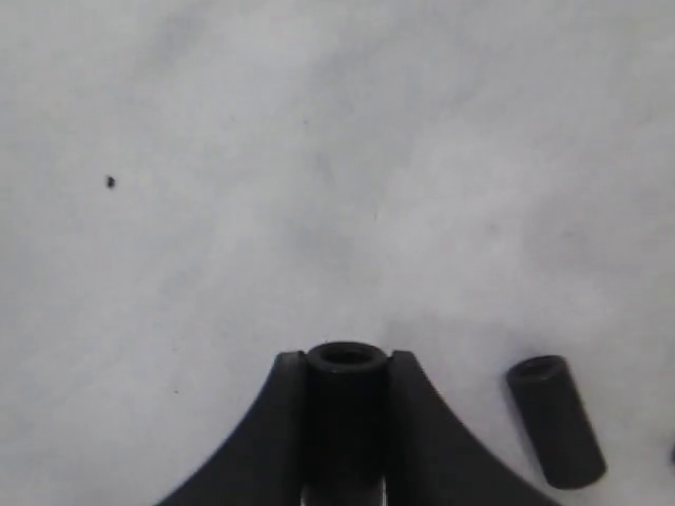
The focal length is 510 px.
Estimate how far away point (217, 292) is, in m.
0.149
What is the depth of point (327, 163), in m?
0.138
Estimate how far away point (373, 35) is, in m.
0.129
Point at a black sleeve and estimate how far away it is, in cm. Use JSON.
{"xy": [346, 422], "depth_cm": 10.0}
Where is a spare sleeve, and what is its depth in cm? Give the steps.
Pixel: (555, 420)
Edges: (527, 434), (586, 411)
Size in the image = √((586 − 527)² + (434 − 411)²) = 63 px
Real size ≈ 1.6 cm
Depth = focal length × real size ÷ size in the image = 510 × 1.6 ÷ 63 = 13.0 cm
